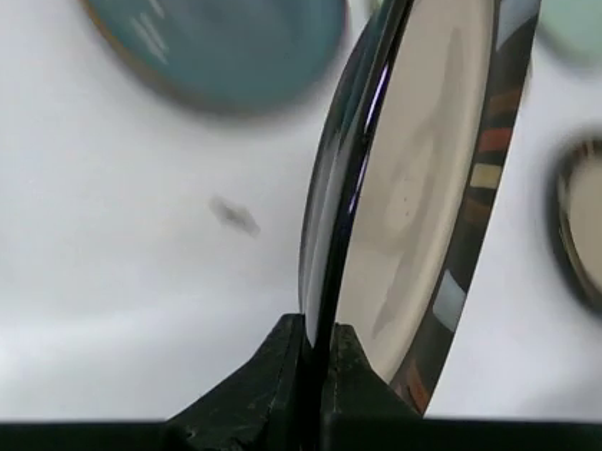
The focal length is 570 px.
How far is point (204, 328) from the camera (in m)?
0.377
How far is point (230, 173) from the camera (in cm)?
40.6
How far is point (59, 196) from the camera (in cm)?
34.5
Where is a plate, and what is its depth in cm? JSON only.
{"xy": [224, 13], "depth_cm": 41.3}
